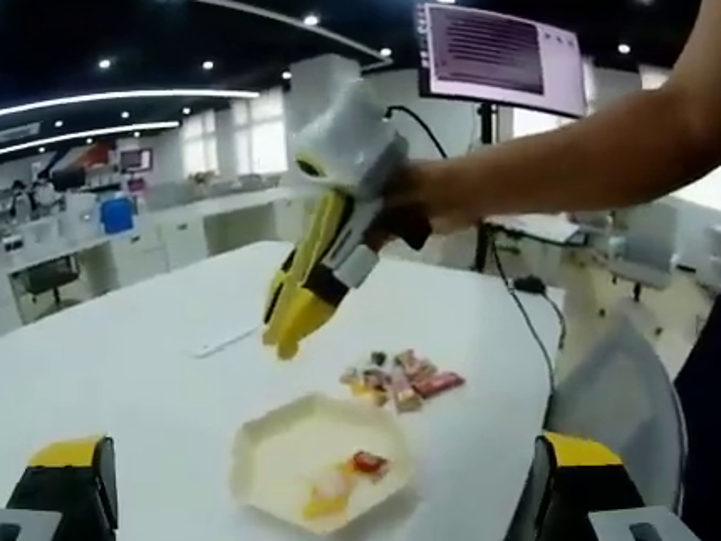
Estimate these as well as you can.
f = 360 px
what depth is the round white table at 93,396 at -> I'd say 45.9 centimetres.
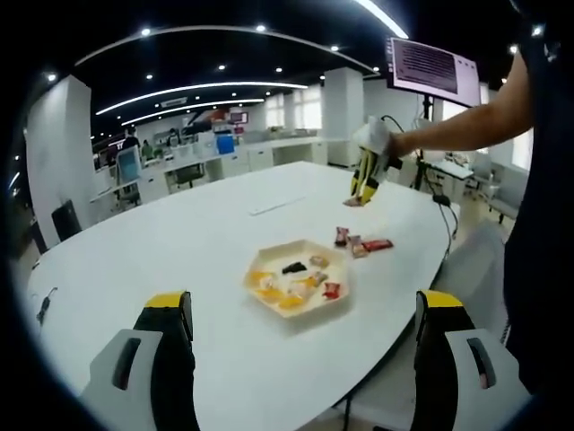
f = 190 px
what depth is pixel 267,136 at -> I'd say 426.3 centimetres.
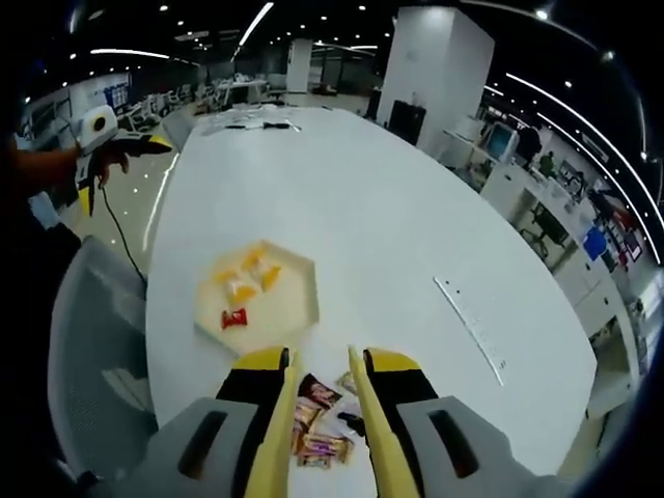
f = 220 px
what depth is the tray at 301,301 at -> I'd say 35.9 centimetres.
